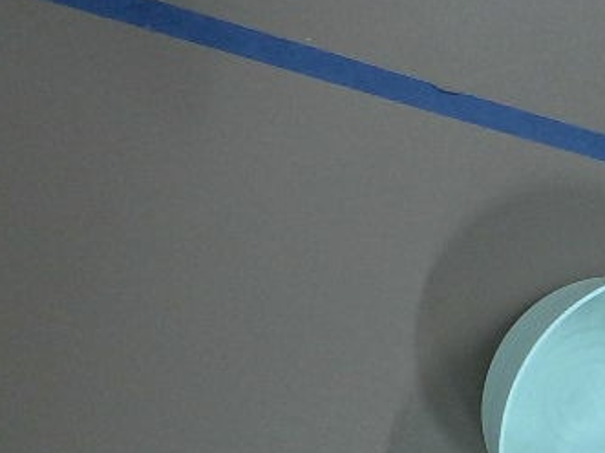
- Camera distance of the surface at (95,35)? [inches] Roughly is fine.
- 11 inches.
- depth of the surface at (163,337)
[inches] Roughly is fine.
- 12 inches.
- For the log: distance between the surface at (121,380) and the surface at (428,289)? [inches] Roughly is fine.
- 4 inches.
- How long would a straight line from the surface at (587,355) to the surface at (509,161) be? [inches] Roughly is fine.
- 3 inches.
